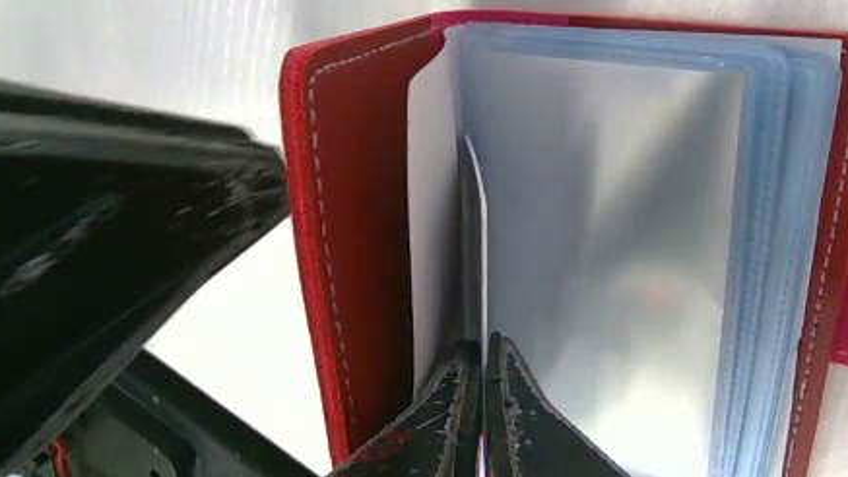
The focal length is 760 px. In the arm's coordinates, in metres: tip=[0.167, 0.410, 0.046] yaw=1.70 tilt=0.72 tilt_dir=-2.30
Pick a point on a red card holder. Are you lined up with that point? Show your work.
Red card holder: pixel (348, 225)
Spot straight below the gripper: (559, 295)
Offset right in the picture: about -0.002 m
Offset up in the picture: about 0.037 m
Picture right, in the arm's axes = (cos(yaw), sin(yaw)) = (cos(1.70), sin(1.70)) = (-0.129, 0.992)
Picture up, in the arm's axes = (-sin(yaw), cos(yaw)) = (-0.992, -0.129)
Move = offset right * picture right + offset up * picture up = -0.002 * (-0.129, 0.992) + 0.037 * (-0.992, -0.129) = (-0.036, -0.007) m
Target = tip + move = (0.167, 0.410) + (-0.036, -0.007) = (0.131, 0.403) m
Distance to move = sqrt((-0.036)^2 + (-0.007)^2) = 0.037 m
Lined up (within 0.02 m)? 0.037 >= 0.02, so no
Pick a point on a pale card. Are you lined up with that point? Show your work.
Pale card: pixel (474, 235)
Spot straight below the gripper: (559, 295)
Offset right in the picture: about -0.013 m
Offset up in the picture: about 0.018 m
Picture right, in the arm's axes = (cos(yaw), sin(yaw)) = (cos(1.70), sin(1.70)) = (-0.129, 0.992)
Picture up, in the arm's axes = (-sin(yaw), cos(yaw)) = (-0.992, -0.129)
Move = offset right * picture right + offset up * picture up = -0.013 * (-0.129, 0.992) + 0.018 * (-0.992, -0.129) = (-0.016, -0.015) m
Target = tip + move = (0.167, 0.410) + (-0.016, -0.015) = (0.151, 0.395) m
Distance to move = sqrt((-0.016)^2 + (-0.015)^2) = 0.022 m
Lined up (within 0.02 m)? 0.022 >= 0.02, so no
